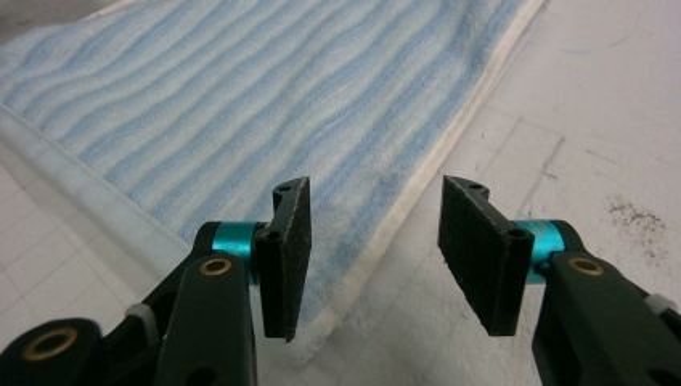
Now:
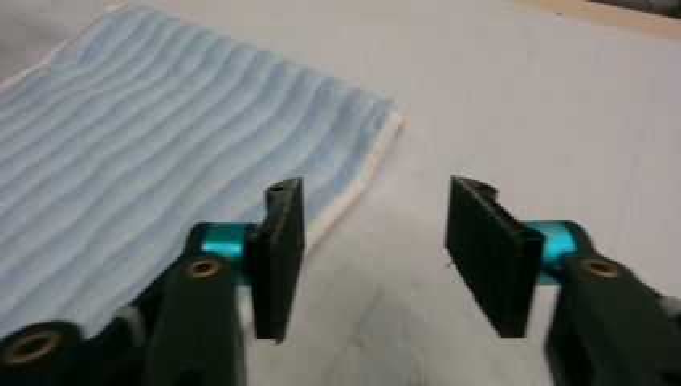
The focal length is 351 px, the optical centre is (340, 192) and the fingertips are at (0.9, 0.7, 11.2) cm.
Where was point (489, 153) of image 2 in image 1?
[647, 33]
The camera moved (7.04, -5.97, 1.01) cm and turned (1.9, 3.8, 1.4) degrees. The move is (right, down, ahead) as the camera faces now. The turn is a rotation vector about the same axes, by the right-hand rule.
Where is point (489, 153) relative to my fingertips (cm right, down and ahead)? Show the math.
Match in image 1: (647, 33)
Lens distortion: small
Without the rotation = (647, 33) rotated by (-1.9, -3.8, -1.4) degrees = (601, 48)
Shift in x = 601 − 489 = 112 px
Pixels from centre = 601 − 340 = 261 px
Depth = (focal length × move right − pixels from centre × move ahead) ÷ shift = (351 × 7.04 − 261 × 1.01) ÷ 112 = (2471.04 − 263.61) ÷ 112 = 2207.43 ÷ 112 = 19.7 cm
Right of the camera = (x − centre x) × depth ÷ focal length = (489 − 340) × 19.7 ÷ 351 = 8.4 cm
Down from the camera = (y − centre y) × depth ÷ focal length = (153 − 192) × 19.7 ÷ 351 = -2.2 cm
From the fingertips = (right, down, depth) − fingertips = (8.4, -2.2, 19.7) − (0.9, 0.7, 11.2) = (7.5, -2.9, 8.5) cm
Would the fingertips close on that exact spot? no
